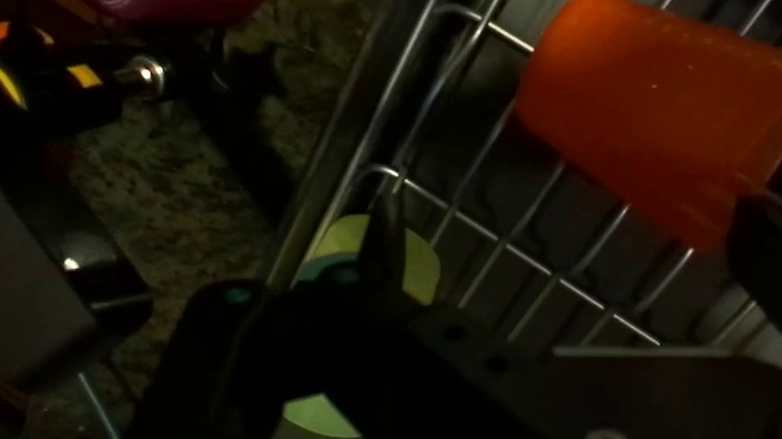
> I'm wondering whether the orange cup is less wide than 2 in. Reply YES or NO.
NO
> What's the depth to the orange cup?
7.8 in
